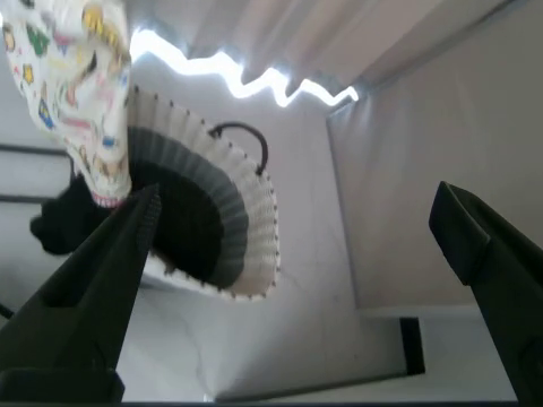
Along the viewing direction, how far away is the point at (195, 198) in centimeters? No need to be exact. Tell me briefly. Somewhere near 105cm.
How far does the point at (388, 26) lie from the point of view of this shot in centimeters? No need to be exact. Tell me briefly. The camera is 116cm from the point at (388, 26).
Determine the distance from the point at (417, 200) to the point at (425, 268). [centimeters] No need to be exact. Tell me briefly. Looks like 22cm.
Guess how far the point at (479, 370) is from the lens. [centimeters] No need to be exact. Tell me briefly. Looks like 119cm.
